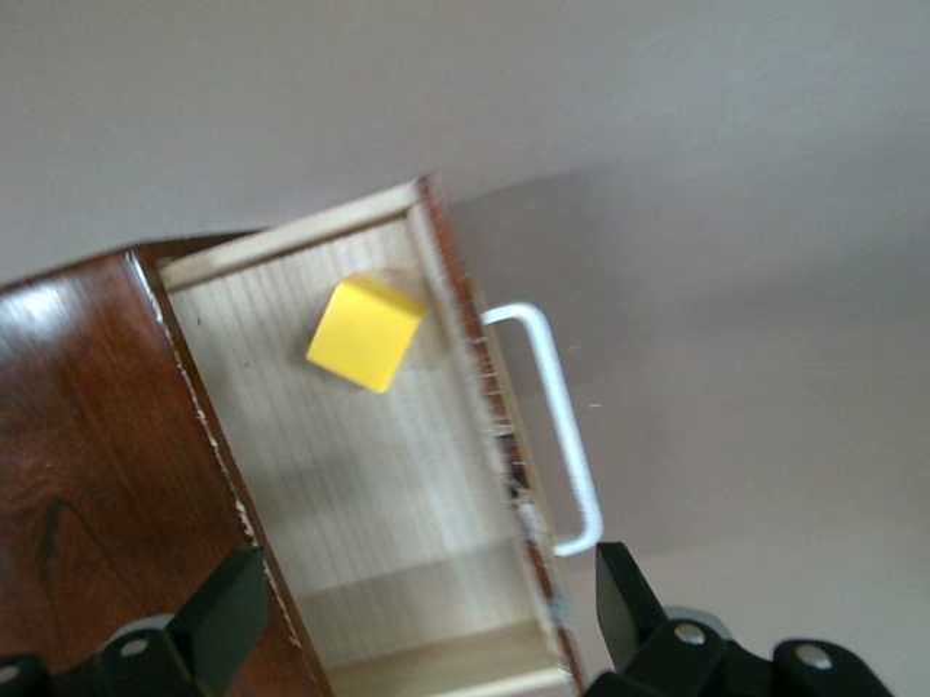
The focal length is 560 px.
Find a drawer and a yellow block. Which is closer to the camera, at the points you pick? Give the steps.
Drawer: at (393, 501), depth ~ 36.4 cm
Yellow block: at (369, 323), depth ~ 30.1 cm
Comparison: 30.1 < 36.4
Answer: yellow block
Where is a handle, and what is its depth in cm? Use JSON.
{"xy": [525, 312], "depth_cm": 34.0}
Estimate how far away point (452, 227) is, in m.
0.452
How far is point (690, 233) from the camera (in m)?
0.438
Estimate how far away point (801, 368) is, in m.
0.457
